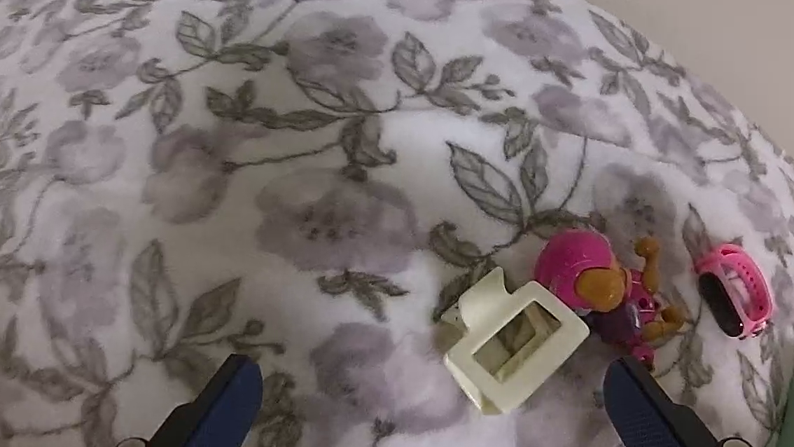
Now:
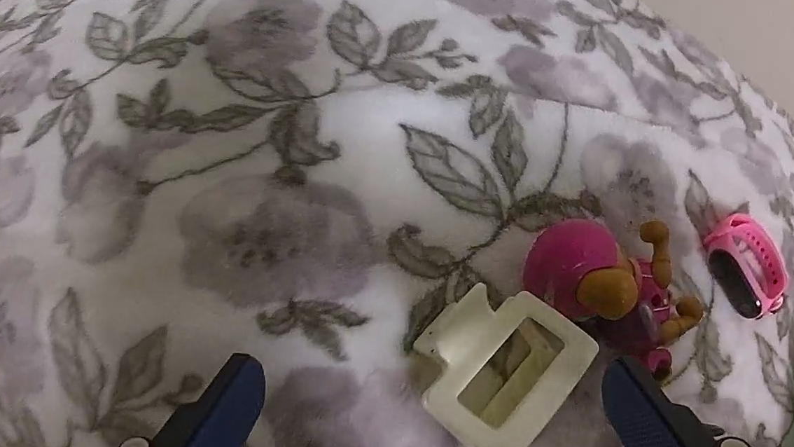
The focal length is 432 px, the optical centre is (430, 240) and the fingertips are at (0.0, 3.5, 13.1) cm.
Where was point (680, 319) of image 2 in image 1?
[664, 323]
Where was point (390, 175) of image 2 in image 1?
[435, 182]
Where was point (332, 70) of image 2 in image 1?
[394, 91]
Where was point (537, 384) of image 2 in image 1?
[534, 354]
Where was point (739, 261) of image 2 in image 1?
[725, 285]
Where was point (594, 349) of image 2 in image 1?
[585, 332]
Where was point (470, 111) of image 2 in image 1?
[505, 136]
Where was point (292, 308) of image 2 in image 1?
[347, 276]
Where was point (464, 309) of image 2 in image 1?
[483, 287]
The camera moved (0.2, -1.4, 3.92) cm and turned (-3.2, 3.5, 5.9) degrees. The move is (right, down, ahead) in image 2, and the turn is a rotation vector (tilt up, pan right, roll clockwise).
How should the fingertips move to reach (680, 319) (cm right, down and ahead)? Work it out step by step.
Match in image 1: (664, 323)
Lens distortion: significant, but it mostly cancels in the depth
Corrected for the turn = (664, 323) rotated by (3.2, -3.5, -5.9) degrees = (635, 274)
Shift in x = 635 − 680 = -45 px
Pixels from centre = 635 − 430 = 205 px
Depth = (focal length × move right − pixels from centre × move ahead) / shift = (432 × 0.2 − 205 × 3.92) / (-45) = (86.4 − 803.6) / (-45) = -717.2 / (-45) = 15.9 cm
Right of the camera ≈ 10.6 cm
Down from the camera ≈ 3.4 cm
Offset = (right, down, depth) − fingertips = (10.6, 3.4, 15.9) − (0.0, 3.5, 13.1) = (10.6, -0.1, 2.8) cm
If I closed now, would that point be between the fingertips? no
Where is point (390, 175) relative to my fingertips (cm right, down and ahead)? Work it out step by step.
Match in image 1: (435, 182)
Lens distortion: small
Corrected for the turn = (435, 182) rotated by (3.2, -3.5, -5.9) degrees = (401, 158)
Shift in y = 158 − 175 = -17 px
Pixels from centre = 158 − 240 = -82 px
Depth = (focal length × move down − pixels from centre × move ahead) / shift = (432 × (-1.4) − (-82) × 3.92) / (-17) = (-604.8 − (-321.44)) / (-17) = -283.36 / (-17) = 16.7 cm
Right of the camera = (x − centre x) × depth / focal length = (390 − 430) × 16.7 / 432 = -1.5 cm
Down from the camera = (y − centre y) × depth / focal length = (175 − 240) × 16.7 / 432 = -2.5 cm
Offset = (right, down, depth) − fingertips = (-1.5, -2.5, 16.7) − (0.0, 3.5, 13.1) = (-1.5, -6.0, 3.6) cm
If I closed now, would that point be between the fingertips? no
